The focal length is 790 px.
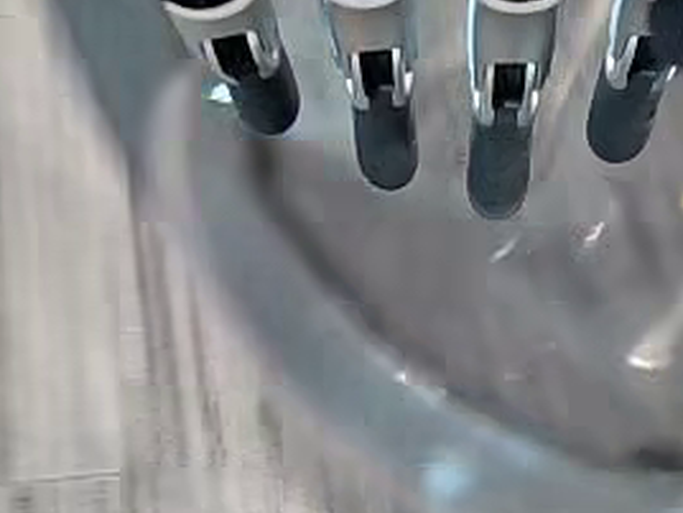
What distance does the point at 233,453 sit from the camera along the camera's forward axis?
0.693 m

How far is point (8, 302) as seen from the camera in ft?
2.347

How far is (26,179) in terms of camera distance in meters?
0.787

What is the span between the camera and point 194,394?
0.714 meters

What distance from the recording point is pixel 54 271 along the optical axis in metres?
0.744

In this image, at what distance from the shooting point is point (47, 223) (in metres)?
0.769

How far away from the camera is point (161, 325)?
2.437 feet

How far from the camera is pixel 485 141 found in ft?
0.566

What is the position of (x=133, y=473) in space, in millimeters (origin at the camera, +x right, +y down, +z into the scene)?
(-167, 177, 658)

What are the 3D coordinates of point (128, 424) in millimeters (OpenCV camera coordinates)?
(-175, 141, 682)

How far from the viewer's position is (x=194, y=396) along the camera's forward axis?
713 millimetres
